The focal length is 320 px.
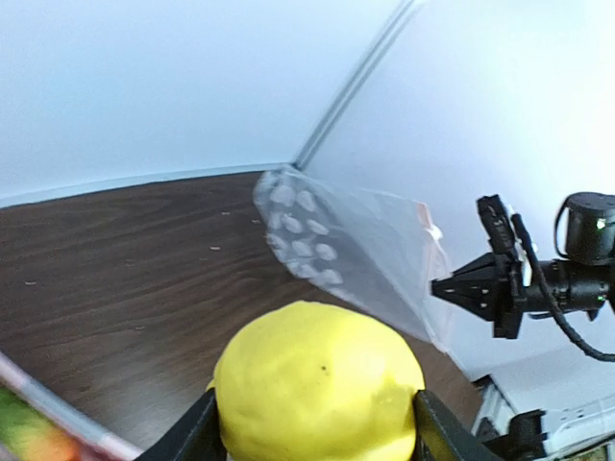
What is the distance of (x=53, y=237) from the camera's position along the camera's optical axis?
13.32 inches

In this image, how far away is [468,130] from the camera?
57.2cm

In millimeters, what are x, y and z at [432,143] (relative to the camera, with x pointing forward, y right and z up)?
(623, 245, 202)

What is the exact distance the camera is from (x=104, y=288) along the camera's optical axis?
345 millimetres

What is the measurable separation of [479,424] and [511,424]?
0.428 feet

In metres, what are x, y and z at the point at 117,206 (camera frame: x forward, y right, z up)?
(0.435, -0.306, 0.053)

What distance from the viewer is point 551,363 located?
0.532m

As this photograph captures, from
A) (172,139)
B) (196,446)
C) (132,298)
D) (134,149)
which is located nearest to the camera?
(196,446)

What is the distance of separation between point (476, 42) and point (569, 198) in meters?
0.437

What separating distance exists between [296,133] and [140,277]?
487 mm

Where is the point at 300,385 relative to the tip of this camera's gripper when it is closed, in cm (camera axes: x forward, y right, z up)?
(-2.1, -0.5, 1.8)

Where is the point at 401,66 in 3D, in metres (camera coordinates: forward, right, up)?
(0.624, 0.188, 0.382)

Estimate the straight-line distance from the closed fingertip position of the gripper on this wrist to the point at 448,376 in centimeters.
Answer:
59.9

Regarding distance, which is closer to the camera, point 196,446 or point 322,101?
point 196,446

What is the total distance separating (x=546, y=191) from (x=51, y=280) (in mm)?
799

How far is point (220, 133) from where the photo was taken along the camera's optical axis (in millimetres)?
564

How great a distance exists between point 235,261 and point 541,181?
572 mm

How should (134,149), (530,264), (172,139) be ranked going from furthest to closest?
(172,139)
(134,149)
(530,264)

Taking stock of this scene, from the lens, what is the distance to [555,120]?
0.459 meters

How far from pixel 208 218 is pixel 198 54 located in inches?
10.55

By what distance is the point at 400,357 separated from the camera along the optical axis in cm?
8.6

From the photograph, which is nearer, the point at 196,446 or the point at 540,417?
the point at 196,446

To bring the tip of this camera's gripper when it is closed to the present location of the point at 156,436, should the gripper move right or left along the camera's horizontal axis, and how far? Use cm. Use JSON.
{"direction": "left", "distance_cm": 17.0}

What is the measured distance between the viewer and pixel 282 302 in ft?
1.630

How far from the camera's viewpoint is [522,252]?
260 millimetres

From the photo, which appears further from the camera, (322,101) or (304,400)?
(322,101)

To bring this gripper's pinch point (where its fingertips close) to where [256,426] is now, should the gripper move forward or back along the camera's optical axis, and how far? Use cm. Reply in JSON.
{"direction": "back", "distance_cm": 2.3}
